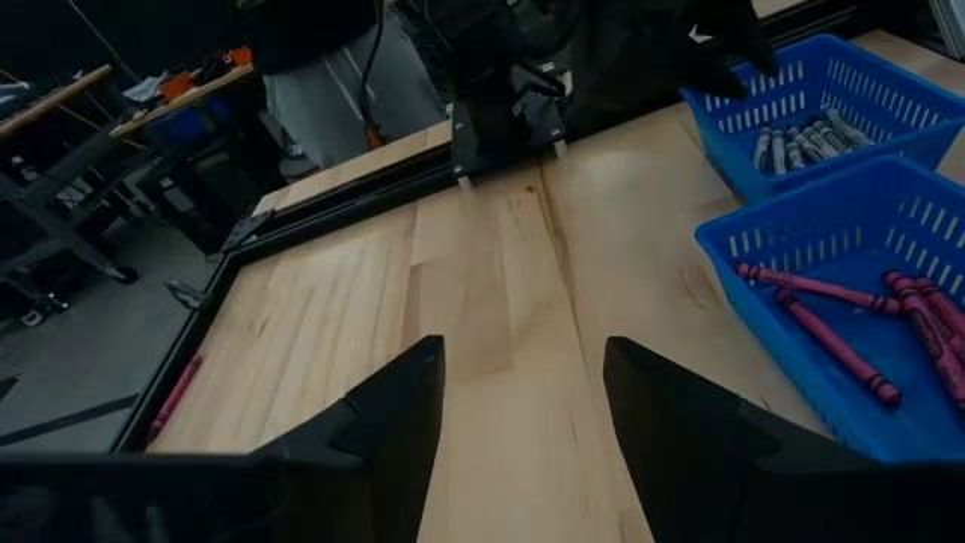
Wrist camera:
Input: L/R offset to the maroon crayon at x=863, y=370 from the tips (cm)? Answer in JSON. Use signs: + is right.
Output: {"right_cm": 17.2}
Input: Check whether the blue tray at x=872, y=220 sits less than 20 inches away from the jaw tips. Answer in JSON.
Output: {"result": true}
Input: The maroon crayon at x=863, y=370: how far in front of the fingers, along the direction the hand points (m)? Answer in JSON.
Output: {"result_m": 0.109}
